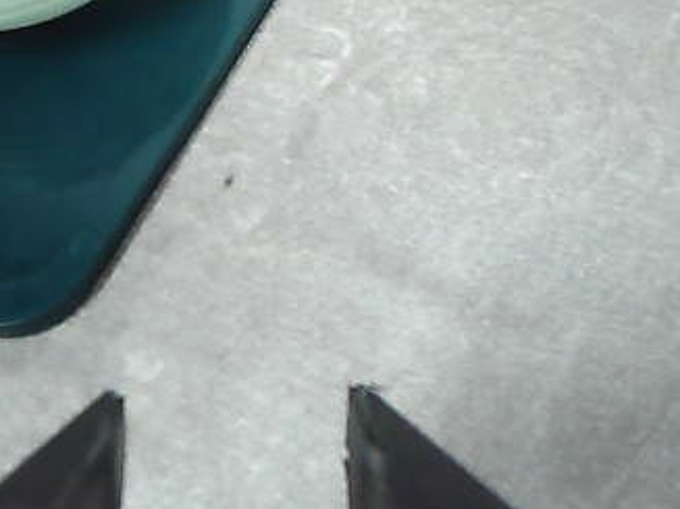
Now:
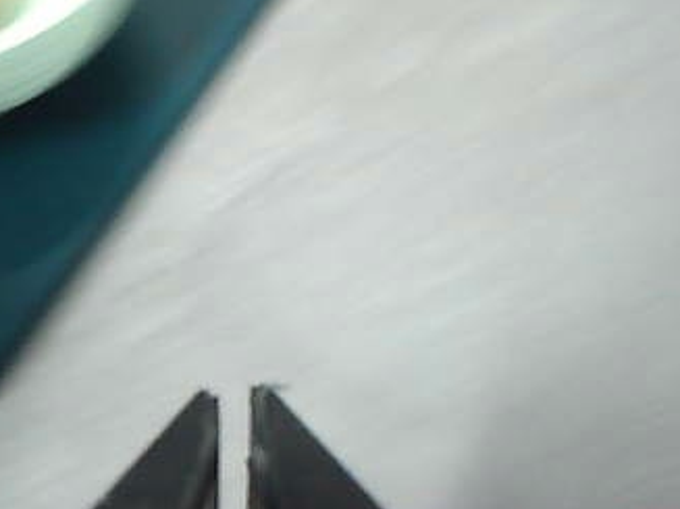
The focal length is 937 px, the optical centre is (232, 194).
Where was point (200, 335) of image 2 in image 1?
[280, 243]
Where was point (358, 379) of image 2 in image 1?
[448, 285]
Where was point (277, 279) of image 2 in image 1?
[359, 182]
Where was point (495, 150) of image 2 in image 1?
[599, 34]
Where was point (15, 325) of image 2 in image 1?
[90, 236]
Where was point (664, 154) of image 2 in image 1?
out of view
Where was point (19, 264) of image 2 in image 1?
[92, 175]
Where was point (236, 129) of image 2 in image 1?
[312, 24]
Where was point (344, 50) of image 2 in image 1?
out of view
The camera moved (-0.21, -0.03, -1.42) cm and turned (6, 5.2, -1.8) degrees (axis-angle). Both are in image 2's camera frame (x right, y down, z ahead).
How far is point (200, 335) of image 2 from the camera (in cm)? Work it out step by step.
In image 1: (280, 243)
Lens distortion: small
Without the rotation = (280, 243) rotated by (-6, -5.2, 1.8) degrees = (192, 342)
Disparity in x = 192 - 200 = -8 px, too small to triangulate
Depth by eye: about 27.8 cm
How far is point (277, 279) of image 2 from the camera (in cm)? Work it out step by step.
In image 1: (359, 182)
Lens distortion: small
Without the rotation = (359, 182) rotated by (-6, -5.2, 1.8) degrees = (272, 283)
Disparity in x = 272 - 277 = -5 px, too small to triangulate
Depth by eye: about 28.7 cm
